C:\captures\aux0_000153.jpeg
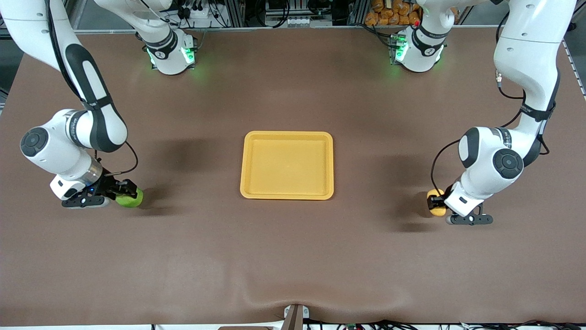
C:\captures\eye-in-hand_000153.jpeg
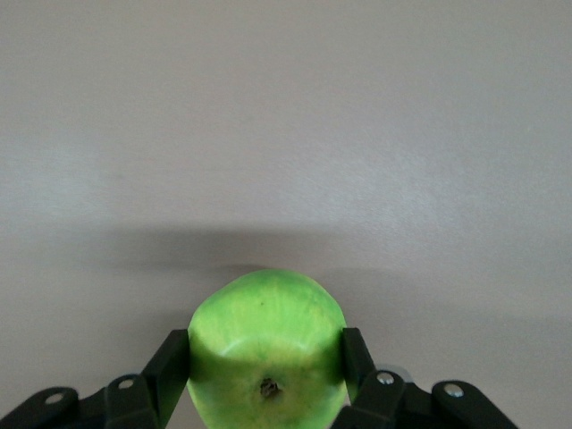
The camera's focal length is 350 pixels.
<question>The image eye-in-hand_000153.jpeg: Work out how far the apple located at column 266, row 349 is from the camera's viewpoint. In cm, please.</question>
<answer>13.8 cm</answer>
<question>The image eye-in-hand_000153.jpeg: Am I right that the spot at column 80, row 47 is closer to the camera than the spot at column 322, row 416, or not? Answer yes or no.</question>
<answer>no</answer>
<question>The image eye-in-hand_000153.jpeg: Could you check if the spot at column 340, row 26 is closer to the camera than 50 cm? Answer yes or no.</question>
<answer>yes</answer>
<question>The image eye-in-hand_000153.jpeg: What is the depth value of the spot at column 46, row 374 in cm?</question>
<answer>25.1 cm</answer>
